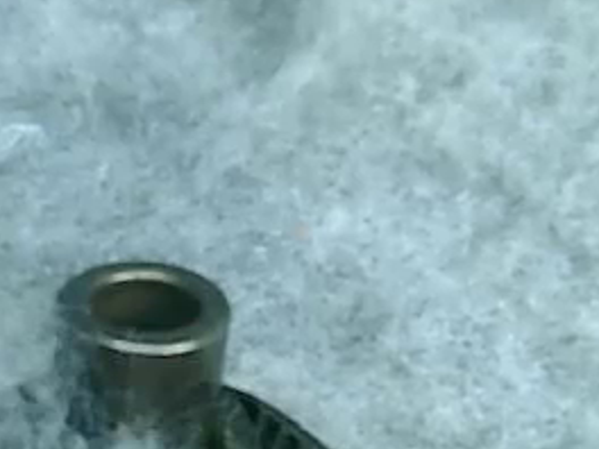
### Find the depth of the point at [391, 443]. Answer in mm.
137

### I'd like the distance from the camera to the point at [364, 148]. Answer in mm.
125

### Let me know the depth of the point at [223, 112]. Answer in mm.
122

